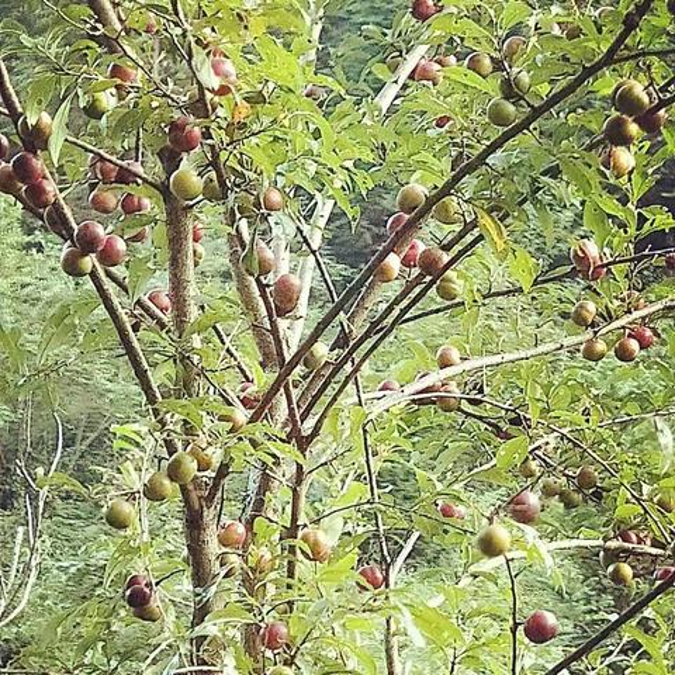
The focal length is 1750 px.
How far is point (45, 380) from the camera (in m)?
1.748
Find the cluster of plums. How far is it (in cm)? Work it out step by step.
Pixel: (418, 248)
Edges: (412, 183), (440, 297)
Size in pixels = sqrt((440 - 412)**2 + (297 - 183)**2) = 117 px
Real size ~ 12.5 cm
Distance = focal length * real size / size in pixels = 1750 * 12.5 / 117 = 187.0 cm
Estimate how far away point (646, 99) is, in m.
1.575
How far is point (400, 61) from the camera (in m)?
2.156
